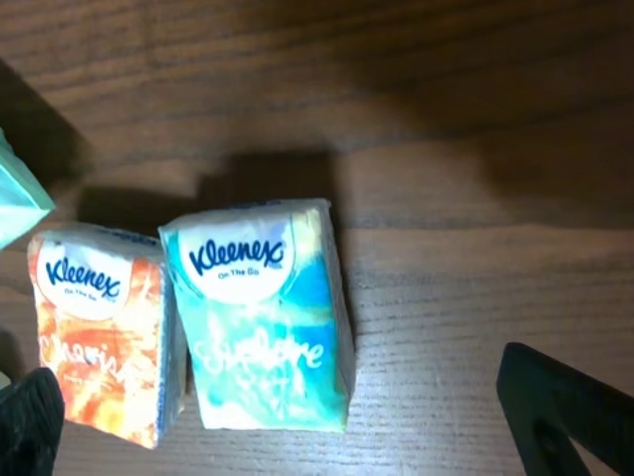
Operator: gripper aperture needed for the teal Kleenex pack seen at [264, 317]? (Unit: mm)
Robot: Looks like 51 mm.
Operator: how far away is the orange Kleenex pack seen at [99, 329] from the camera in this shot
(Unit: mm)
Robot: Roughly 145 mm from the viewpoint.
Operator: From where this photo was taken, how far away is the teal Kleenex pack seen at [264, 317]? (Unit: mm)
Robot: Roughly 128 mm.
